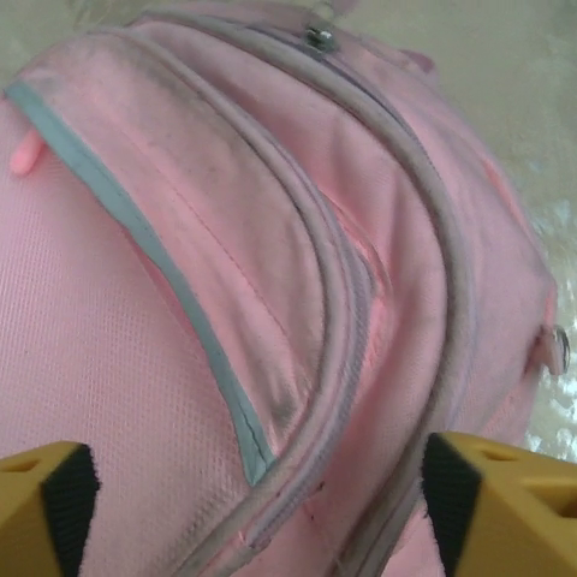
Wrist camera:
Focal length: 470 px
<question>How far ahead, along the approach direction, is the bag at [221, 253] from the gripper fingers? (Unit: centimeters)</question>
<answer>6.6 centimetres</answer>
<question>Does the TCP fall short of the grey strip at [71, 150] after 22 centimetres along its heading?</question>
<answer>No</answer>
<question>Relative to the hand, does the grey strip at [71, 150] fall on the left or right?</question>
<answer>Left</answer>
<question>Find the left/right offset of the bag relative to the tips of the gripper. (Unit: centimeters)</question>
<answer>Left by 1.0 centimetres</answer>
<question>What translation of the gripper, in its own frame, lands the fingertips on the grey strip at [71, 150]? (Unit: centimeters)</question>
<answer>Left by 6.6 centimetres; up by 4.2 centimetres; forward by 10.3 centimetres</answer>
